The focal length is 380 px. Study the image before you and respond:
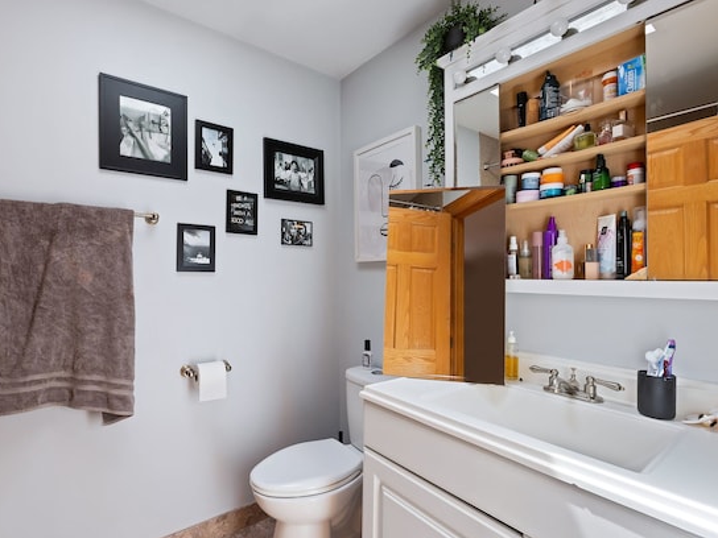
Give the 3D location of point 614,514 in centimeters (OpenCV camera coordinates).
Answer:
(48, 46, 73)

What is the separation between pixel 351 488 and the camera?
59.4 inches

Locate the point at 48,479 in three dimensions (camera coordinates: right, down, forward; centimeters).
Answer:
(-118, 80, 142)

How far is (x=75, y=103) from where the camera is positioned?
4.89ft

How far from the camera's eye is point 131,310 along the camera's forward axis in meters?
1.50

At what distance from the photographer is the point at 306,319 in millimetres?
2156

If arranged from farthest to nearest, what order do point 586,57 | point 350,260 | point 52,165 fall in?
point 350,260 → point 52,165 → point 586,57

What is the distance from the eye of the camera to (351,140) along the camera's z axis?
87.0 inches

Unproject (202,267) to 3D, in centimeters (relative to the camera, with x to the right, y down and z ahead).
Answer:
(-74, -1, 178)

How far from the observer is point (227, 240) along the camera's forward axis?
1871mm

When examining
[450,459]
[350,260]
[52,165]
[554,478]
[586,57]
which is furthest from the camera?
[350,260]

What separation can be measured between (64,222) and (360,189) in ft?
4.35

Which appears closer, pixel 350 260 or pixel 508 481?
pixel 508 481

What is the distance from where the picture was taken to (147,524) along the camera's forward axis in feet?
5.32

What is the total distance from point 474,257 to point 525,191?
0.93 feet

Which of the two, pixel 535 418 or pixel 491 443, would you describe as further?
pixel 535 418

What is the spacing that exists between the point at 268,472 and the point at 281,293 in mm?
871

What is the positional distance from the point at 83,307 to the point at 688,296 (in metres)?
1.92

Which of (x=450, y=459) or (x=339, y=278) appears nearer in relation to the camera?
(x=450, y=459)

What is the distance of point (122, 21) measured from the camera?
160 cm

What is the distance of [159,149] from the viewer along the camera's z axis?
1.68m

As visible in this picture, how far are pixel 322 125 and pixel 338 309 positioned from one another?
1079 mm

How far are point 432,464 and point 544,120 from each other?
1.15 meters
